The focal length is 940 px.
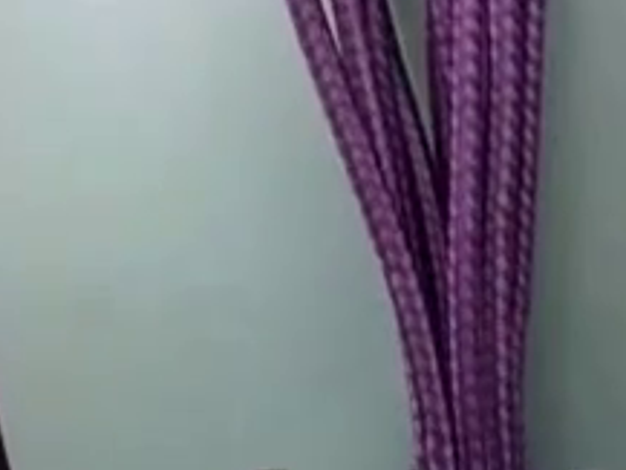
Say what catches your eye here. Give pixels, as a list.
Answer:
- purple-blue cable (428, 165)

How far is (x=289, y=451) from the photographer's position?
0.12 metres

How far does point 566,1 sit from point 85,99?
0.222 ft

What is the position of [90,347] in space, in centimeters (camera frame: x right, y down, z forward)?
(-3.1, 1.6, 13.2)

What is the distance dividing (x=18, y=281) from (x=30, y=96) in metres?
0.03

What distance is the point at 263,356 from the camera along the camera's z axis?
120 millimetres

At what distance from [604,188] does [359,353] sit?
0.114ft

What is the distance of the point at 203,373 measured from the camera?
0.404 feet

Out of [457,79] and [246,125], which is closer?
[457,79]

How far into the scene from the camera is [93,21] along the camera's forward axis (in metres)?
0.14

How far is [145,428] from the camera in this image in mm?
126

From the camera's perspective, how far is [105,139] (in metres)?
0.13

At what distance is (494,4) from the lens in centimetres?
9.2

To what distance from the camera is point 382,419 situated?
0.11 m

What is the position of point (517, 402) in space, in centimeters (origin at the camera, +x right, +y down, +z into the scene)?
(2.1, 1.7, 9.3)

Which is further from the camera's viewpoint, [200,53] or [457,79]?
[200,53]

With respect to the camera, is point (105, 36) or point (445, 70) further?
point (105, 36)
